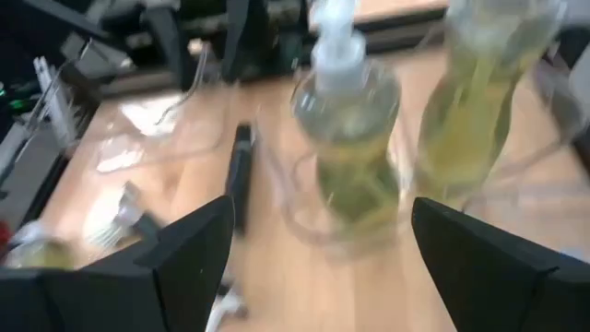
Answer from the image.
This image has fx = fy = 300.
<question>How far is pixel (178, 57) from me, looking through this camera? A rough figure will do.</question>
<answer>26 cm</answer>
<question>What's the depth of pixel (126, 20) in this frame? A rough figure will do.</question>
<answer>26 cm</answer>
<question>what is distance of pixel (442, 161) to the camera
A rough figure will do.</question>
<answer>29 cm</answer>
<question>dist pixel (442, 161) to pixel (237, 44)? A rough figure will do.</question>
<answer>22 cm</answer>
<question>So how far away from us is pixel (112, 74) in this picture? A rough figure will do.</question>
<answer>58 cm</answer>
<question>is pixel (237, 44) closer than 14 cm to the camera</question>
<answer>no</answer>
